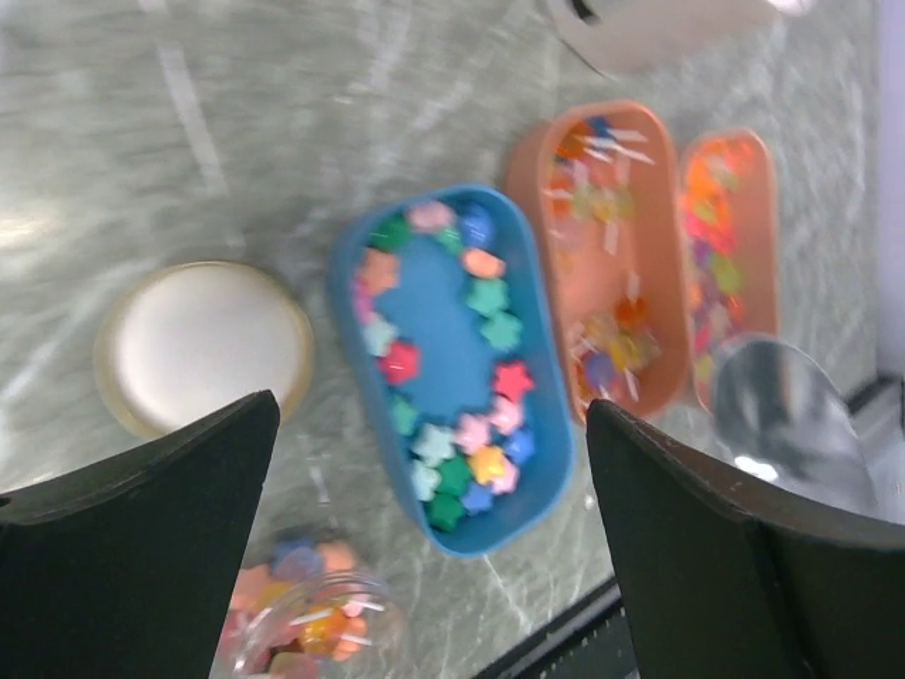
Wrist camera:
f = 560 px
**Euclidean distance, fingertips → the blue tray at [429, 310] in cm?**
15.5

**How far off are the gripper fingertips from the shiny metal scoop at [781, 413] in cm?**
13.6

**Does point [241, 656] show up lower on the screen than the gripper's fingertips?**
yes

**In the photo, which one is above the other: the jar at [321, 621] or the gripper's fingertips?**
the gripper's fingertips

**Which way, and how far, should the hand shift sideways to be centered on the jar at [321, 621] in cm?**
left: 5.7

